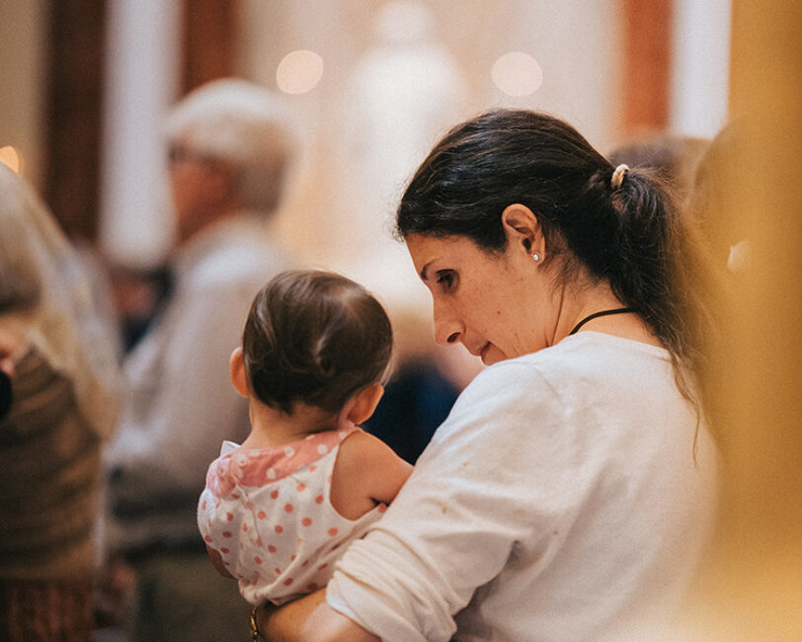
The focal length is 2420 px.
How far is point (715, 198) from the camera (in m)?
1.79
